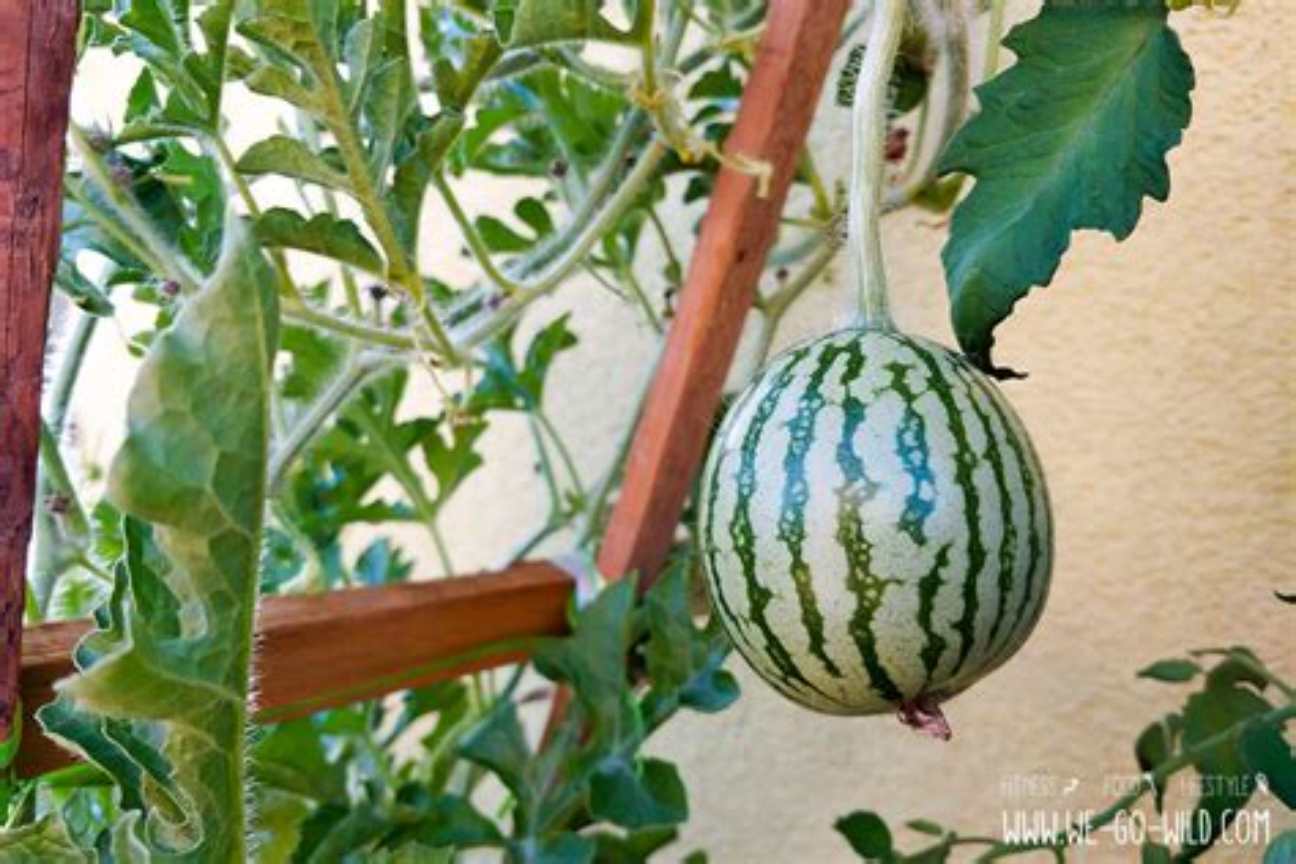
The distance from the camera to the wooden slat located at (x=348, y=641) is 23.9 inches.
The estimated width of the wooden slat located at (x=348, y=641) is 1.2 inches.
To grasp the striped watermelon located at (x=876, y=526), the gripper must open about 3.4 inches.
Depth-wise, of the plant stem located at (x=378, y=209) and the striped watermelon located at (x=876, y=526), the nearer is the striped watermelon.
To grasp the plant stem located at (x=378, y=209), the gripper must open about 0.2 inches.
